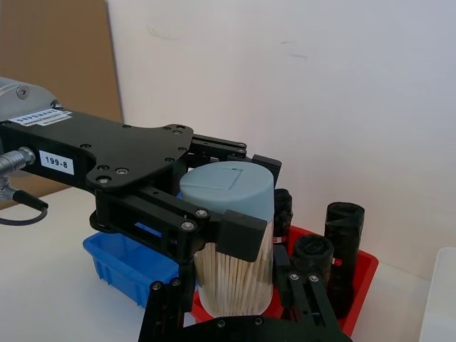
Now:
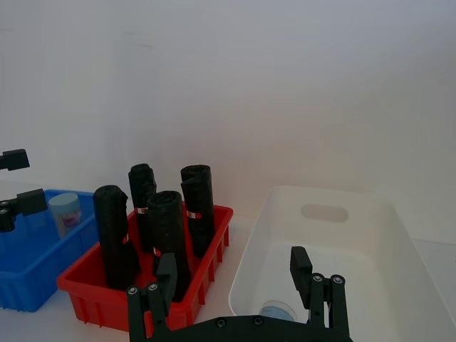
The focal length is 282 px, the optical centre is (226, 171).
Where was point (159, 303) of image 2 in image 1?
on the gripper
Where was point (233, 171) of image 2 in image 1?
[380, 208]
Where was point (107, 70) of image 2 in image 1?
[253, 80]
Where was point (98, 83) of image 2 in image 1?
[241, 92]
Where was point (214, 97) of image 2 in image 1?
[374, 120]
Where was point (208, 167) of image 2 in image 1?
[361, 209]
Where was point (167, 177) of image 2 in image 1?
[296, 198]
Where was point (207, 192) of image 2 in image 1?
[356, 238]
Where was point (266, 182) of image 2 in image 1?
[424, 230]
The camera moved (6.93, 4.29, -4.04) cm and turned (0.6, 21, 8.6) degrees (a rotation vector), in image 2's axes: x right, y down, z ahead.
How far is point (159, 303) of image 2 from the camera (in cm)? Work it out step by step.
In image 1: it moves with the camera, so can't triangulate
Depth by eye: about 13.4 cm
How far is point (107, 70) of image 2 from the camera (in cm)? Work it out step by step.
In image 1: (253, 80)
Lens distortion: small
Without the rotation = (253, 80) rotated by (-0.6, -21, -8.6) degrees = (134, 84)
Disparity in x = 134 - 107 = 27 px
Pixels from centre = 134 - 226 = -92 px
Depth = (focal length * move right - pixels from centre * move ahead) / disparity = (282 * 6.93 - (-92) * (-4.04)) / 27 = (1954.26 - 371.68) / 27 = 1582.58 / 27 = 58.6 cm
